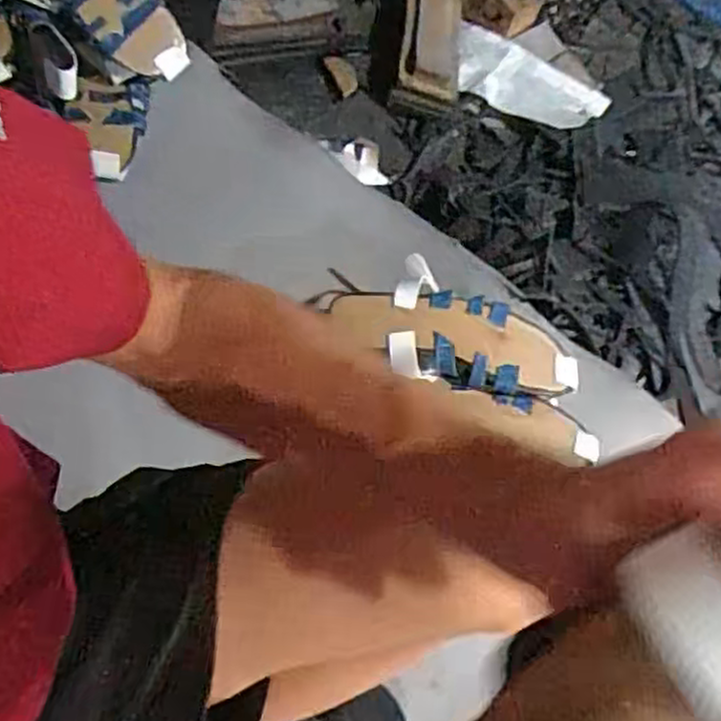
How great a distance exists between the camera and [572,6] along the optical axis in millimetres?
1162

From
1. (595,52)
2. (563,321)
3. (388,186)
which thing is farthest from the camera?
(595,52)

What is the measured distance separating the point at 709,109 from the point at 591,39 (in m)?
0.208

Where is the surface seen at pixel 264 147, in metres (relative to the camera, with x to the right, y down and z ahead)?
(-0.118, -0.263, 0.911)

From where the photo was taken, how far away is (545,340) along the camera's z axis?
765 millimetres

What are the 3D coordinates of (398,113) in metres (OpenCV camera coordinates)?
(0.052, -0.338, 1.010)

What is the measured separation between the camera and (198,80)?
0.875 m

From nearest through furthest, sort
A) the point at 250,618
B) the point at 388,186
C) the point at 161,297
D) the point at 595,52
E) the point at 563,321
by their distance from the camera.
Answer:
1. the point at 161,297
2. the point at 250,618
3. the point at 563,321
4. the point at 388,186
5. the point at 595,52

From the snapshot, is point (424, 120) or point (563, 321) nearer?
point (563, 321)

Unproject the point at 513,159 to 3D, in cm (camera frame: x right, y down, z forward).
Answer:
(20.4, -27.0, 99.7)

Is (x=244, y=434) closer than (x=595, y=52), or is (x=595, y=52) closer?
(x=244, y=434)

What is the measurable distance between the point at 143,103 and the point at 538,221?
496 millimetres

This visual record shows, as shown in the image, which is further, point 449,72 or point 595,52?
point 595,52

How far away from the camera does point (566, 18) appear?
115.6 cm

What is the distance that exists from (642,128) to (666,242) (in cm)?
22.0

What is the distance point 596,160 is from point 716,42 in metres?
0.368

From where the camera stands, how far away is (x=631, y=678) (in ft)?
0.704

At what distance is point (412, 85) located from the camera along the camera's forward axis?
39.69 inches

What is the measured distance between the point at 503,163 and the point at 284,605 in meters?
0.720

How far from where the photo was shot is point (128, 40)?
813 mm

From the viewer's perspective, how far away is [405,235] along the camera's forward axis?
0.875m

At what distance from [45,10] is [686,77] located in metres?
0.904

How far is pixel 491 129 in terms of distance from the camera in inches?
41.10
